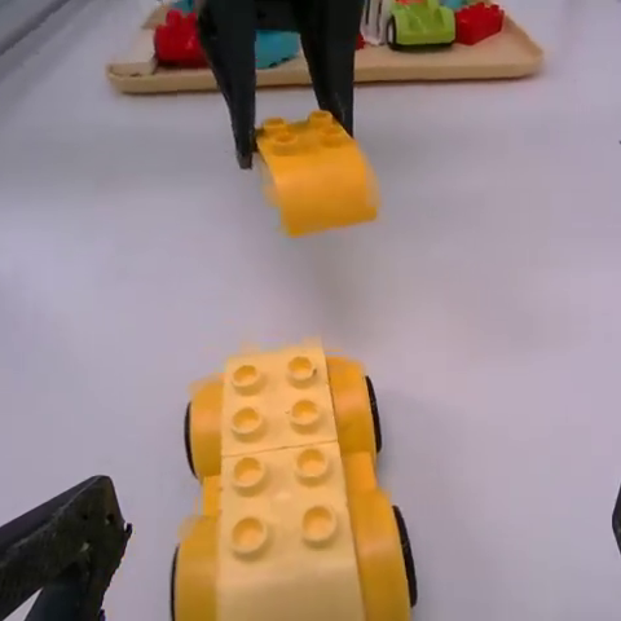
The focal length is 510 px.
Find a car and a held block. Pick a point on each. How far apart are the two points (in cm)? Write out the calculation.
Car: pixel (290, 492), depth: about 12.8 cm
Held block: pixel (318, 181), depth: about 16.5 cm
Gap across the image: about 8.8 cm
Depth gap = 16.5 - 12.8 = 3.7 cm
Straight-line distance = sqrt(gap across the image^2 + depth gap^2) = sqrt(8.8^2 + 3.7^2) = 9.5 cm
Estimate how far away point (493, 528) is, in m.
0.159
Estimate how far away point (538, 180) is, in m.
0.315
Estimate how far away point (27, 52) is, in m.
0.523
